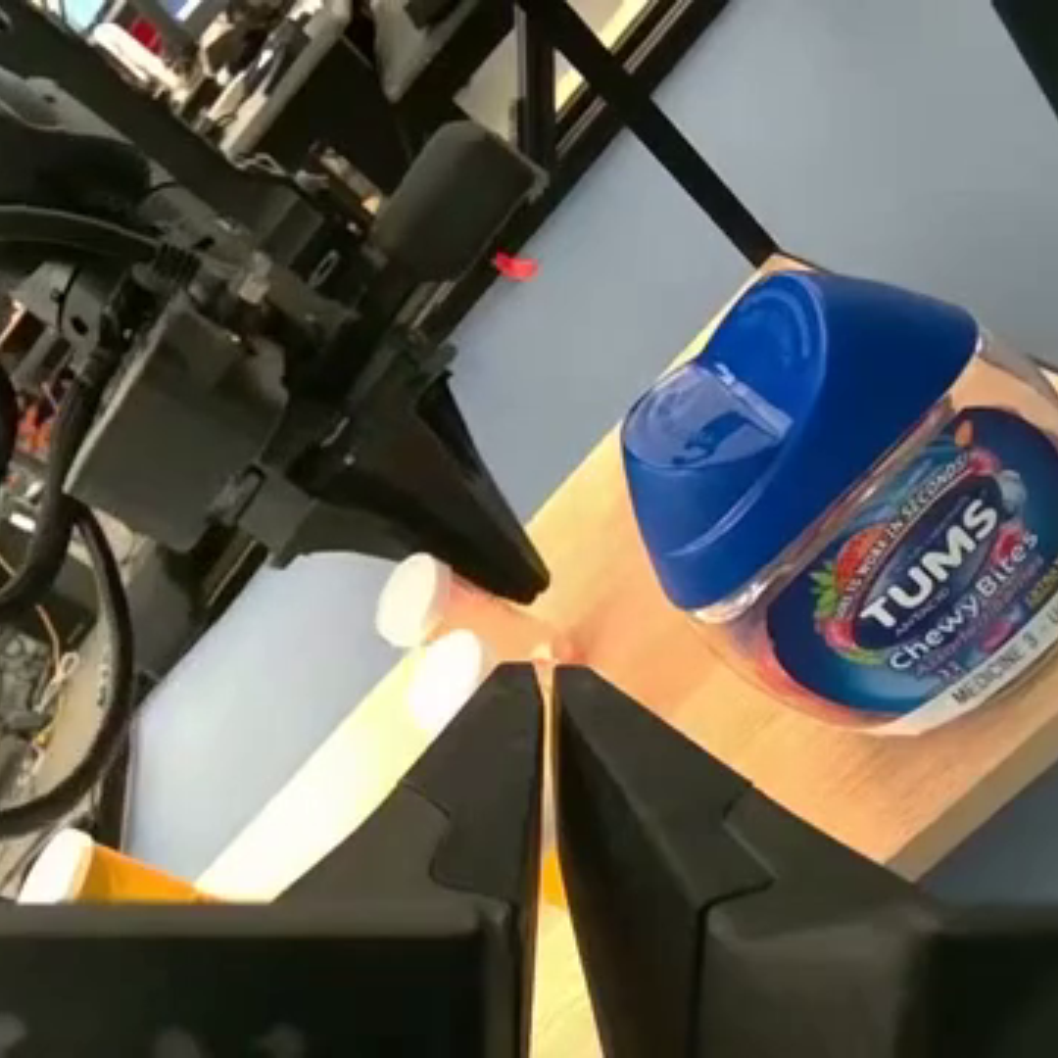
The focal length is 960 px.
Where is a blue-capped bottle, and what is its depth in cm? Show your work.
Location: (865, 480)
Endpoints: (721, 649), (1016, 354)
Apparent size = √((1016 - 721)² + (649 - 354)²) = 417 px
Actual size ≈ 7.3 cm
Distance = focal length × actual size / apparent size = 960 × 7.3 / 417 = 16.8 cm
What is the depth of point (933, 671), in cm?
18.1
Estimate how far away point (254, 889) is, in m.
0.378
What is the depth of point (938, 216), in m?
0.346
